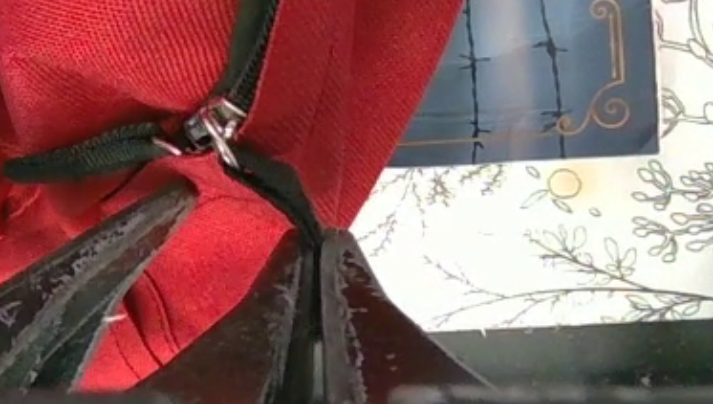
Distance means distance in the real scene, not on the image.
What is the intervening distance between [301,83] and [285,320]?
57mm

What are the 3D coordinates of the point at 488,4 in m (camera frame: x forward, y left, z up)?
(0.207, -0.033, 0.050)

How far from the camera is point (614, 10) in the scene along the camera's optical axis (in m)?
0.196

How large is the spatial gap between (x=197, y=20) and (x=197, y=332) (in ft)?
0.428

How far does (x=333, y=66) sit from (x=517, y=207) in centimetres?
10.6

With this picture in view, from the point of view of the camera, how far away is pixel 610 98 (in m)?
0.198

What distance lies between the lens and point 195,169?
6.70 inches

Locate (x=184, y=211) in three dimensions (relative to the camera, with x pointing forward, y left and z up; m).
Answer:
(0.180, 0.038, -0.002)

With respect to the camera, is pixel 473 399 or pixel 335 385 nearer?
pixel 473 399

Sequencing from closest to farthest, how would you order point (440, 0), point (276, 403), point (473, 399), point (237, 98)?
point (473, 399)
point (276, 403)
point (237, 98)
point (440, 0)

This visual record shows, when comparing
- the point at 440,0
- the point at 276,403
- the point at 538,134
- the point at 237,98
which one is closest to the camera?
the point at 276,403

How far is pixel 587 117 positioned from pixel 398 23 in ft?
0.183

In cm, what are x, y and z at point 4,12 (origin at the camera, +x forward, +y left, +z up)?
(14.2, 6.3, 3.4)

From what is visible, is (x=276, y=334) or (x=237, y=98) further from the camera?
(x=237, y=98)

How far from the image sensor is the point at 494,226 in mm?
252

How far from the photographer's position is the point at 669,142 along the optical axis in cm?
22.7

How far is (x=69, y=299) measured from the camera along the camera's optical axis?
15.4 centimetres

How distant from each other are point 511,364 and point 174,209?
0.152m

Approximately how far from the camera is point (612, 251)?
243 mm

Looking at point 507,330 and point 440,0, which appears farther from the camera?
point 507,330

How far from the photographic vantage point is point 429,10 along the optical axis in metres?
0.173

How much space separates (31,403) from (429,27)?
15.1cm

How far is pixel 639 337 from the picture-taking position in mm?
269
